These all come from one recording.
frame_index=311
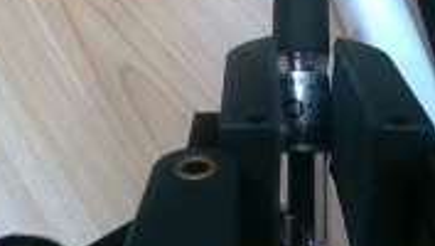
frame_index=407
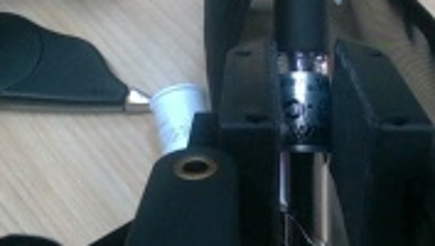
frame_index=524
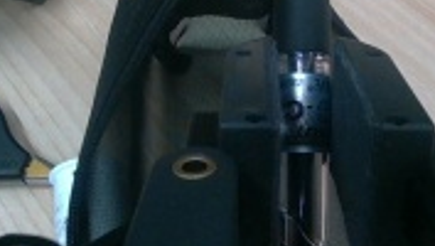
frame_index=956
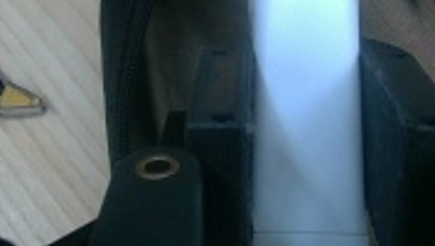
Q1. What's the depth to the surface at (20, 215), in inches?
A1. ~6.9 inches

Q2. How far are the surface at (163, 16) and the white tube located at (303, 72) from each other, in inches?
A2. ~4.6 inches

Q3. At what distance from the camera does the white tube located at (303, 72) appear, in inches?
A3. ~3.8 inches

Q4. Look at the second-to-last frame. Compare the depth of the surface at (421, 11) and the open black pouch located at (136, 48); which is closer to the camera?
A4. the open black pouch located at (136, 48)

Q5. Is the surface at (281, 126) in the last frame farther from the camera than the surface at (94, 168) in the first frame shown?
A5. nope

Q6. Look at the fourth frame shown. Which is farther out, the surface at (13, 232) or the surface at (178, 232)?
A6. the surface at (13, 232)

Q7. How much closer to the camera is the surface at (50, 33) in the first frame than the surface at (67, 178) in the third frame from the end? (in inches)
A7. 1.8 inches

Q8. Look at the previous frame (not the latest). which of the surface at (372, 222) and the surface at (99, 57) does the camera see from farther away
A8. the surface at (99, 57)

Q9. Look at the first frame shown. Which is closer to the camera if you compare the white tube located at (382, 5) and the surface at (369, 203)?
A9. the surface at (369, 203)

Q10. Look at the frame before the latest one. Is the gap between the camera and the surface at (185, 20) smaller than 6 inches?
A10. nope

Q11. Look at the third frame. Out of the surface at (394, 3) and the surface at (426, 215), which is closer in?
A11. the surface at (426, 215)

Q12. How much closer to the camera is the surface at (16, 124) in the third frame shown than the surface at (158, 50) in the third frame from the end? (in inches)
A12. 1.9 inches

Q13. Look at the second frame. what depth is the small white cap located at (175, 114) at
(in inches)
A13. ~9.1 inches

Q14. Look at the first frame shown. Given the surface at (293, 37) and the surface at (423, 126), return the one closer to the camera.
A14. the surface at (423, 126)

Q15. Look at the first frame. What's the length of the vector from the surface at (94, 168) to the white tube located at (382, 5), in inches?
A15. ~4.3 inches

